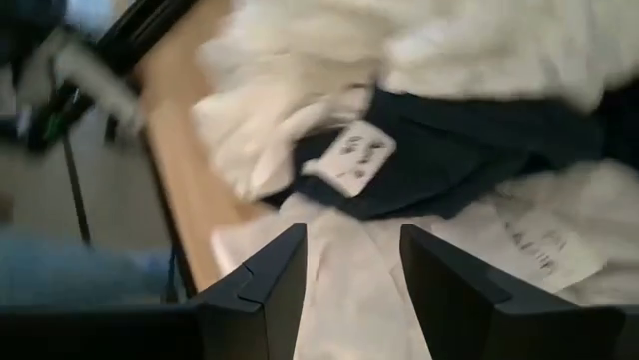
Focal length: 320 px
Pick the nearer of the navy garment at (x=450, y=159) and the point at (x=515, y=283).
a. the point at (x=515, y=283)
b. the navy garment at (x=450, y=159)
a
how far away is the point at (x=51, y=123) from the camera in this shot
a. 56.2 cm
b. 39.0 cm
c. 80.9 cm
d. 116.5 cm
a
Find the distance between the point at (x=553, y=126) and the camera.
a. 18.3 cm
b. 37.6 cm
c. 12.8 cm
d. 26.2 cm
a
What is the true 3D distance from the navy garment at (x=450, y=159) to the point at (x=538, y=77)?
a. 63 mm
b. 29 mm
a
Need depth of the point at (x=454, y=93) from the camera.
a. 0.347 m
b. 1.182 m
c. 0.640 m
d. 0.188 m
d
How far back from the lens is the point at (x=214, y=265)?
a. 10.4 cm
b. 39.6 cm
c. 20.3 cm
b
